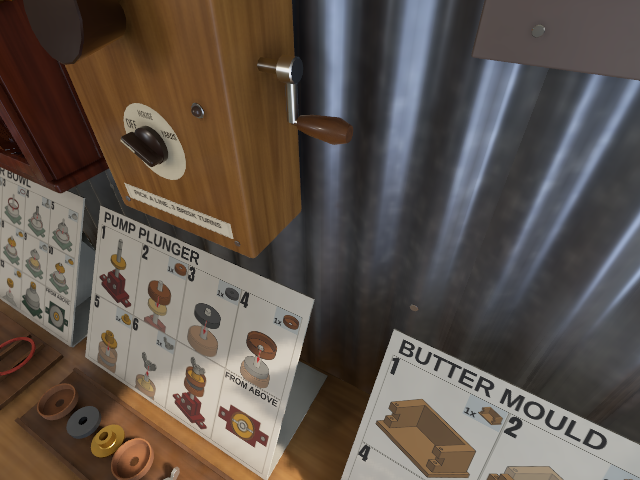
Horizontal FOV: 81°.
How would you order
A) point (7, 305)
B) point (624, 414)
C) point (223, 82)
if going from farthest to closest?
point (7, 305) → point (624, 414) → point (223, 82)

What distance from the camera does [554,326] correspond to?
1.343ft

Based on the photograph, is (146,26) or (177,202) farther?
(177,202)

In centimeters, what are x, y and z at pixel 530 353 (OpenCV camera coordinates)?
(25.4, 13.7, 45.1)

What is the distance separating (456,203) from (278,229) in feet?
0.67

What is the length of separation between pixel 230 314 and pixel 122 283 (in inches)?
9.03

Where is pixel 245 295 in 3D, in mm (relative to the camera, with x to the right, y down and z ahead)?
(-105, 78, 528)

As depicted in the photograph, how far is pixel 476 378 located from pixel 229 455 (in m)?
0.40

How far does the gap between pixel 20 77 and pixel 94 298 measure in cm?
36.7

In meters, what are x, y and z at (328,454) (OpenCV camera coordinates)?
(0.013, 0.337, 0.587)

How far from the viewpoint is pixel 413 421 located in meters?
0.45

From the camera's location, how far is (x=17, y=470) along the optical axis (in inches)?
22.52

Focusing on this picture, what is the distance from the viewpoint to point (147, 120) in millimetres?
370

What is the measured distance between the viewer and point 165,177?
0.41 meters

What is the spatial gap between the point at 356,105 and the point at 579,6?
0.659 ft

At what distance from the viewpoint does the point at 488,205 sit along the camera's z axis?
0.38 m

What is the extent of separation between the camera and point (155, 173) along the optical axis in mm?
421

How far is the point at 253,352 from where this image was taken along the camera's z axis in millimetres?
535

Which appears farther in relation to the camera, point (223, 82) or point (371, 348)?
point (371, 348)

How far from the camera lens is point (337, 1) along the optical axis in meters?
0.33

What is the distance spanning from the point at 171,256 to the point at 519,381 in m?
0.52

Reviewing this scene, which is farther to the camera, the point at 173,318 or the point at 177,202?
the point at 173,318

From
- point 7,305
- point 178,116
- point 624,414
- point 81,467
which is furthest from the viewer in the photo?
point 7,305
